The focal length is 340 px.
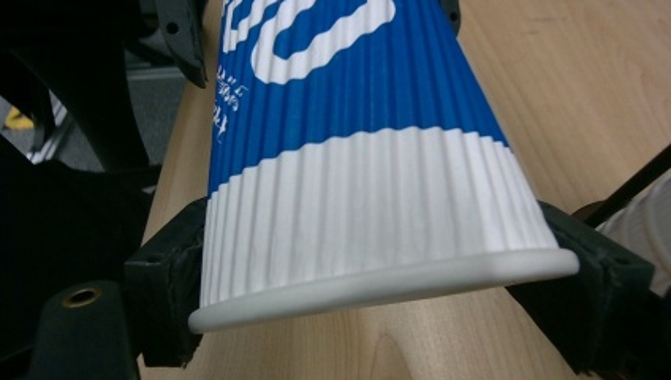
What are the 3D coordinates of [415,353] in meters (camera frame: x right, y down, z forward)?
(0.038, 0.076, 0.159)

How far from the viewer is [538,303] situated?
0.07 m

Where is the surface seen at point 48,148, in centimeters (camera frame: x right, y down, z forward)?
(-92.7, -13.9, 110.5)

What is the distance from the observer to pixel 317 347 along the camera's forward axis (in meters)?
0.16

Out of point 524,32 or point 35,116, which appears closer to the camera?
point 524,32

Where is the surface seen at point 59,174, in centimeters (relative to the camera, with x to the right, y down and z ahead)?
(-20.9, -1.2, 25.9)

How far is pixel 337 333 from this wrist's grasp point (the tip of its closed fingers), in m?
0.08

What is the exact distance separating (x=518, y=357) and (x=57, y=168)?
335mm

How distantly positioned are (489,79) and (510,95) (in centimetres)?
2.1

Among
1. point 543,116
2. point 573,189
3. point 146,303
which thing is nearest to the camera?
point 146,303

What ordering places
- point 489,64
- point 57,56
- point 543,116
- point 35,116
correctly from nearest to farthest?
point 543,116, point 489,64, point 57,56, point 35,116

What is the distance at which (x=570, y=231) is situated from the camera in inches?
2.67

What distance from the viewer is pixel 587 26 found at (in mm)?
301

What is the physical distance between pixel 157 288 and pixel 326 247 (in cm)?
3.4

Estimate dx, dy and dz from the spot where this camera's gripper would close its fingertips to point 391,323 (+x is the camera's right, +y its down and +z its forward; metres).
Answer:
(0.019, 0.056, 0.054)

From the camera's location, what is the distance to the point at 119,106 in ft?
1.34

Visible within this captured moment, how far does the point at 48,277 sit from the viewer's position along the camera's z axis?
20.5cm

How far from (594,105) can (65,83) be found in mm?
486

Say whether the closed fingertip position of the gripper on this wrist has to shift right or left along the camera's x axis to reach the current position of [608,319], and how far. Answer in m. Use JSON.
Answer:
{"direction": "right", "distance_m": 0.040}

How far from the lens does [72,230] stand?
232 mm

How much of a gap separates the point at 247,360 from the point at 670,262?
0.17m

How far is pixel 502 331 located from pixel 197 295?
151 millimetres

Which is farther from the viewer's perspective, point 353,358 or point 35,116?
point 35,116

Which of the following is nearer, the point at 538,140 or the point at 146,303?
the point at 146,303

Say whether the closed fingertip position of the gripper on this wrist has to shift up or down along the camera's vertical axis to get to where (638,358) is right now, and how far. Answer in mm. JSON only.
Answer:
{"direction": "down", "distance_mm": 21}

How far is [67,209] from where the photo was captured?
238 mm

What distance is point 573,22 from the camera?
30.5cm
